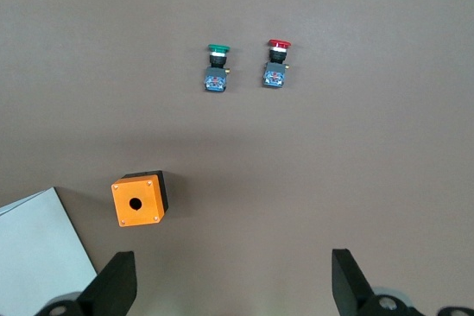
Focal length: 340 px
the red button at (x=276, y=63) offset left or right of the fingertips:
Right: 5.0 cm.
the red button at (x=276, y=63) ahead of fingertips along the gripper's axis:
42.2 cm.
Cam view up-or-down from the gripper's centerline for the red button at (x=276, y=63):
Up.
